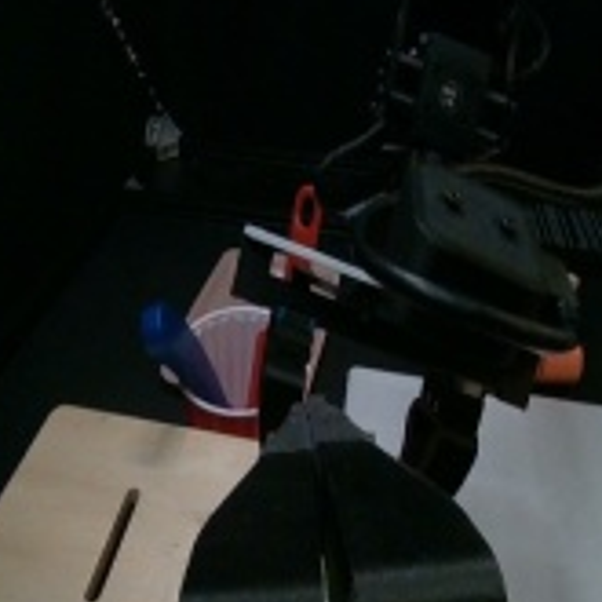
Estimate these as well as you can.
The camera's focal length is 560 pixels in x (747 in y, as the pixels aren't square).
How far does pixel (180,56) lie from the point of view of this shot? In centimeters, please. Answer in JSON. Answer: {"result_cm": 102.3}
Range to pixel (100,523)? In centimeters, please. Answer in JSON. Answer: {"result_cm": 29.2}
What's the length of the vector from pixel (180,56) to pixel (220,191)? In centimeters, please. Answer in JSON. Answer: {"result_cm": 22.5}
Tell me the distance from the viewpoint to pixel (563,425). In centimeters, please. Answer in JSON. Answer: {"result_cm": 51.0}
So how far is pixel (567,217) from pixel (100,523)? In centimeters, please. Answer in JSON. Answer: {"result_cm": 78.8}
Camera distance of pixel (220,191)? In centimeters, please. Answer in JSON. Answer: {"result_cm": 94.2}
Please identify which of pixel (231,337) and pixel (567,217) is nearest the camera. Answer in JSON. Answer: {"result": "pixel (231,337)"}
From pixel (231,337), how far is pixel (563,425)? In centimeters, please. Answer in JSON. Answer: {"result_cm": 31.0}
